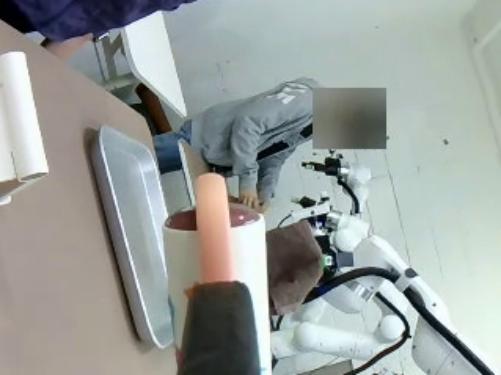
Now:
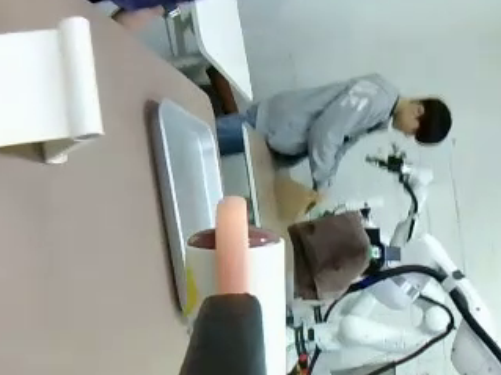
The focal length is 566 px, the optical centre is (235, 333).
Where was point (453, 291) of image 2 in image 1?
[407, 289]
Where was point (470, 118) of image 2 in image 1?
[403, 113]
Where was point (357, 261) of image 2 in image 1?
[311, 271]
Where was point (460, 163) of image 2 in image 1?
[397, 160]
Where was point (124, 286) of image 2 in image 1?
[83, 323]
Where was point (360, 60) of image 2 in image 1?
[289, 66]
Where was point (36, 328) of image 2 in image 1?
out of view
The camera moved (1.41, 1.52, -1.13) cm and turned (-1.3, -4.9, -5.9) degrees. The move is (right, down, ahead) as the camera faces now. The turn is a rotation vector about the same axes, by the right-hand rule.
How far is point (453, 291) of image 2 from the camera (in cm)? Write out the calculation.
In image 1: (407, 289)
Lens distortion: too large to triangulate
Depth by eye ≈ 112.6 cm
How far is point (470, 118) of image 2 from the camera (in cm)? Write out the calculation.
In image 1: (403, 113)
Lens distortion: too large to triangulate
Depth by eye ≈ 355.0 cm
